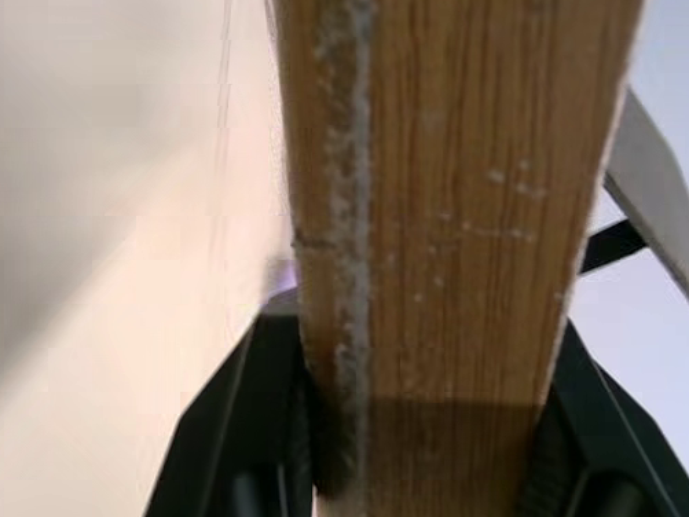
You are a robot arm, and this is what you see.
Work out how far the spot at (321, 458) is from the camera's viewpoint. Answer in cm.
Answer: approx. 7.1 cm
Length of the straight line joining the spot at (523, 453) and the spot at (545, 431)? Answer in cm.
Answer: approx. 0.5 cm
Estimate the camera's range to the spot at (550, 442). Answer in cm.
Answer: approx. 6.1 cm
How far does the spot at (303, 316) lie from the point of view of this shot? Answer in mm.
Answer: approx. 62 mm
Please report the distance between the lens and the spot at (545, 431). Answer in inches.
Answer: approx. 2.5 in
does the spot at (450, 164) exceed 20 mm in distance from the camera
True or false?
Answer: true
